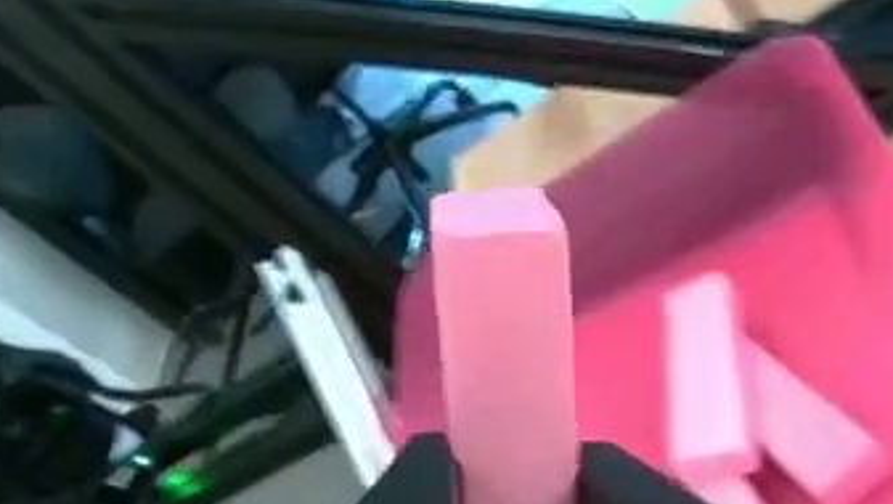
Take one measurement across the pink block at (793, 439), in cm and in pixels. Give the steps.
Real size ~ 2.6 cm
Opposite edges: (773, 463), (826, 400)
Size in pixels = sqrt((826 - 773)**2 + (463 - 400)**2) = 82 px
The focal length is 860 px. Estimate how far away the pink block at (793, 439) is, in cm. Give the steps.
Distance from the camera = focal length * real size / size in pixels = 860 * 2.6 / 82 = 27.3 cm
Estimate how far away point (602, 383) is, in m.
0.35
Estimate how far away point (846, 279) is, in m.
0.30
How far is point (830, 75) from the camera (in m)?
0.28
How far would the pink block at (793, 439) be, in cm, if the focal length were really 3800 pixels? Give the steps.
Distance from the camera = focal length * real size / size in pixels = 3800 * 2.6 / 82 = 120.5 cm
